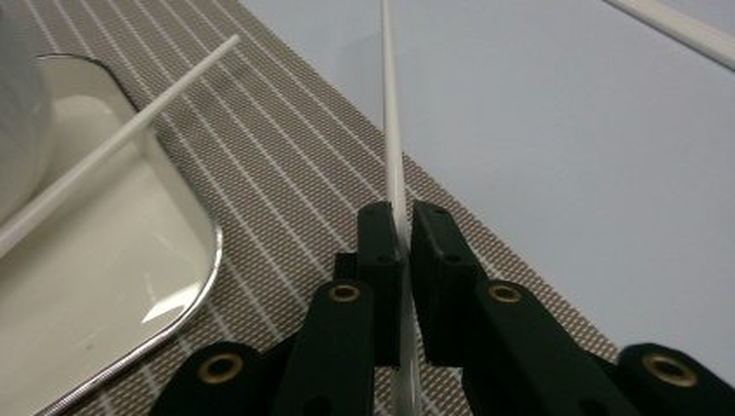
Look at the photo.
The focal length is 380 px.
distance camera the spot at pixel (574,319)
Report lengths in cm. Roughly is fine. Return JSON.
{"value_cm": 13}
Any idea how far the spot at pixel (680,144) is from the spot at pixel (370,84)? Report lengths in cm. Roughly is fine. Return JSON.
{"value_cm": 16}
how far the spot at pixel (80,92) from the spot at pixel (624,155)
Report lengths in cm. Roughly is fine. Return JSON.
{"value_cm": 26}
Estimate the camera's range to the spot at pixel (370,84). Report lengths in cm. Roughly is fine. Return JSON.
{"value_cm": 20}
Guess how far the spot at pixel (553,153) is from the lens. Report lengths in cm. Roughly is fine. Return JSON.
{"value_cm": 18}
How far off is the spot at pixel (553,153) from the spot at pixel (574,319)? Report lengths in cm. Roughly is fine. Return JSON.
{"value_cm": 8}
how far away is the spot at pixel (80,92) from the camera in this shot
Report lengths in cm. Roughly is fine. Return JSON.
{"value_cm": 18}
